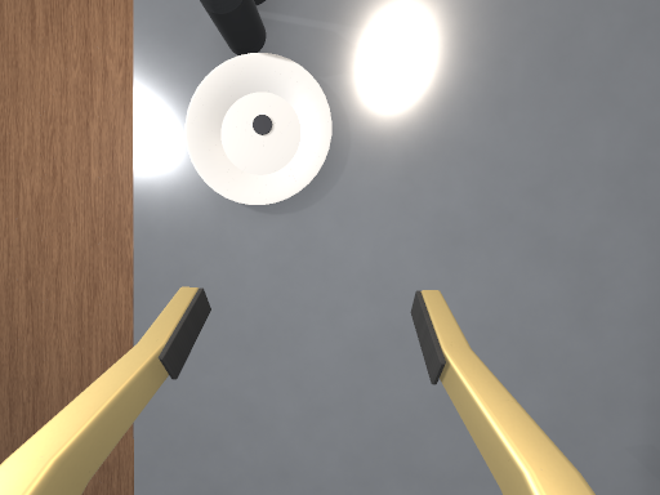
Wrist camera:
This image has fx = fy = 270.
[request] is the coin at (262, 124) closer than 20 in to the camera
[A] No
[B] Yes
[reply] [B]
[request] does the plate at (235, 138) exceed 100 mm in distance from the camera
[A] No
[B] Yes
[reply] [B]
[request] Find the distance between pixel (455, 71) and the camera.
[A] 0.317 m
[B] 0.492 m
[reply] [A]
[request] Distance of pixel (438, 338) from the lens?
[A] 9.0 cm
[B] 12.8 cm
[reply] [A]
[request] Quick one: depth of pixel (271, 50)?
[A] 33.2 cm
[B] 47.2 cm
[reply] [A]
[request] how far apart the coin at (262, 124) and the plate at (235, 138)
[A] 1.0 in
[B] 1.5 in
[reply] [B]
